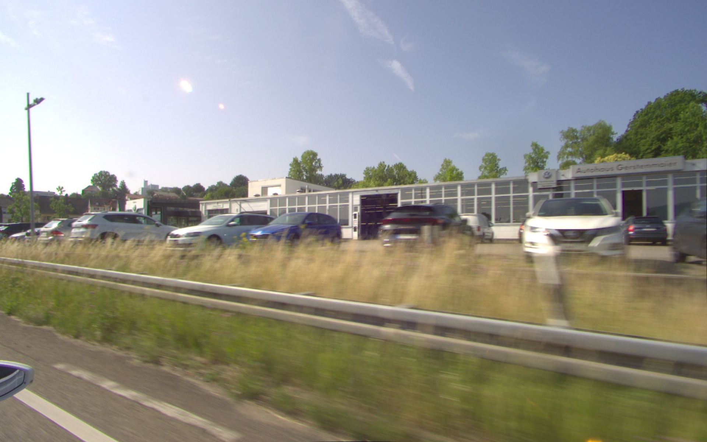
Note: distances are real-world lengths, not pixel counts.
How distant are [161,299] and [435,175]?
7762cm

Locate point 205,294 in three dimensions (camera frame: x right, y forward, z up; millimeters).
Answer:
(-1963, 4779, -854)

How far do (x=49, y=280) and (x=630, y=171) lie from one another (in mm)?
27735

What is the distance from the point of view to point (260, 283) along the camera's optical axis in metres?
5.83

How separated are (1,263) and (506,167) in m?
76.7

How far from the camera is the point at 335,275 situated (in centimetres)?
505

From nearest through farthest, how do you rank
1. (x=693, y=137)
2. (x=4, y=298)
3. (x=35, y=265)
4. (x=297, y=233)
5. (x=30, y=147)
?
(x=4, y=298) < (x=35, y=265) < (x=297, y=233) < (x=30, y=147) < (x=693, y=137)

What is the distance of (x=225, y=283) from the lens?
5416 millimetres

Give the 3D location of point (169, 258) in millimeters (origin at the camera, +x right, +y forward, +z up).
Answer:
(-3833, 7493, -607)

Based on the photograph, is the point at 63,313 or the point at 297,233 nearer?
the point at 63,313

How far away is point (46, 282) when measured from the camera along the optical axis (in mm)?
7246

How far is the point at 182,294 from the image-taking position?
501 cm

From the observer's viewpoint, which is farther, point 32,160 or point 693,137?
point 693,137

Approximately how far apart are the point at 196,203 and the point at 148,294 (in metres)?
44.6

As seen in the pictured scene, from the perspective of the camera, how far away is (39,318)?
6.04 meters

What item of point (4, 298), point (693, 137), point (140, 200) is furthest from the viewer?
point (693, 137)

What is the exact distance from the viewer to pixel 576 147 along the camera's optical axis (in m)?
71.6

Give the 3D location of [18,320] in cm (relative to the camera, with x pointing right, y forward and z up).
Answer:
(-578, 622, -153)

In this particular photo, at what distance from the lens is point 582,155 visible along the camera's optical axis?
71023 millimetres

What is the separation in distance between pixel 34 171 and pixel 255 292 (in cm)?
1520

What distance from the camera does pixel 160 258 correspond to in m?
6.38

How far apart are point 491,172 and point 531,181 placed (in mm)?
50521

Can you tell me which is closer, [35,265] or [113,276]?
[113,276]
